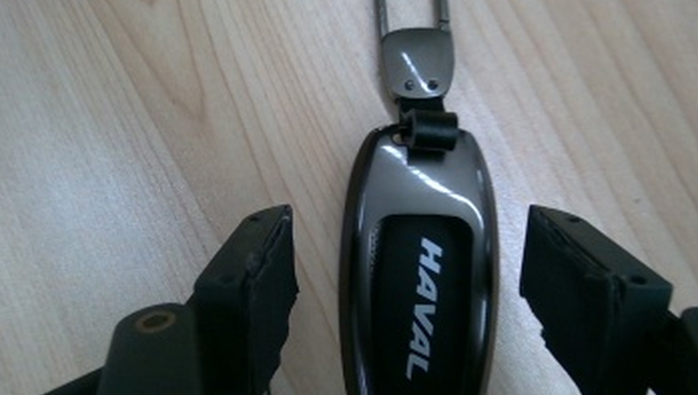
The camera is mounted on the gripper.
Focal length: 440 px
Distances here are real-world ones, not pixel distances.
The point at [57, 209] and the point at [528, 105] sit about 142 millimetres from each other.
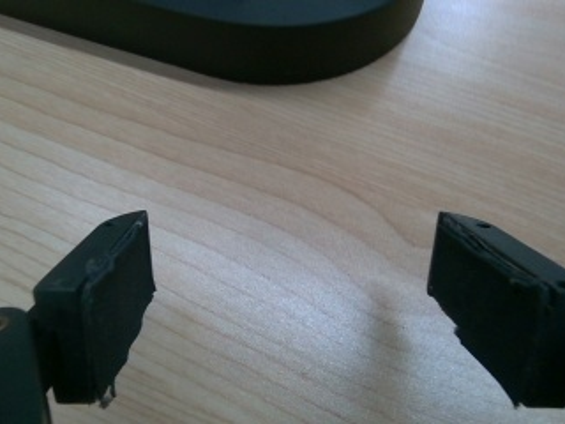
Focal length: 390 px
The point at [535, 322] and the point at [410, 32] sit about 157 millimetres from each other.
